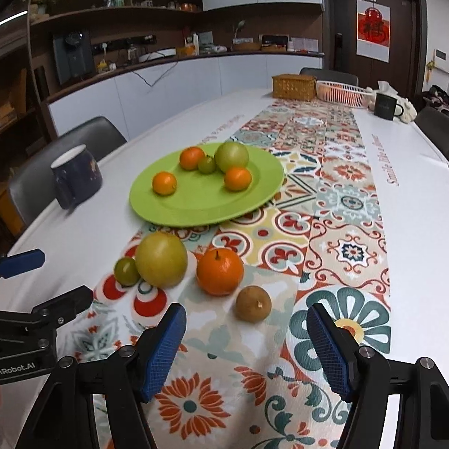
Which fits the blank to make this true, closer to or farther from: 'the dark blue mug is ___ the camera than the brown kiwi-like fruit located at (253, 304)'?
Farther from.

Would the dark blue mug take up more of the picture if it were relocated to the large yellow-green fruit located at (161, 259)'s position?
Yes.

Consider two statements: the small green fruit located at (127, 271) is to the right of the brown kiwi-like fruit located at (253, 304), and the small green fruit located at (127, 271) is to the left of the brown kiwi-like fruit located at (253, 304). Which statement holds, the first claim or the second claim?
The second claim.

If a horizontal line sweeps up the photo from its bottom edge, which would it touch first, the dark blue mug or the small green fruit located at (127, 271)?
The small green fruit.

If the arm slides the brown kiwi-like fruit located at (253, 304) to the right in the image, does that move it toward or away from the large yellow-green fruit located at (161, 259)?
Away from.

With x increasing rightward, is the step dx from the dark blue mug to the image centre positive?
Yes.

